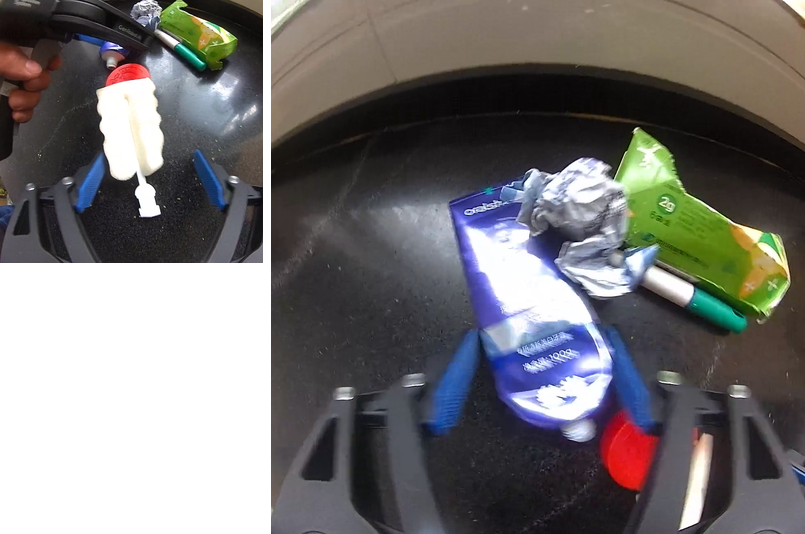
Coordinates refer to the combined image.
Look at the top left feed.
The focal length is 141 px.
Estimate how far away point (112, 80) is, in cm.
14.7
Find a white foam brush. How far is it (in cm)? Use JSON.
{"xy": [131, 126], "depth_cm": 11.1}
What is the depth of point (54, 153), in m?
0.14
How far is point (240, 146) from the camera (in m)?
0.12
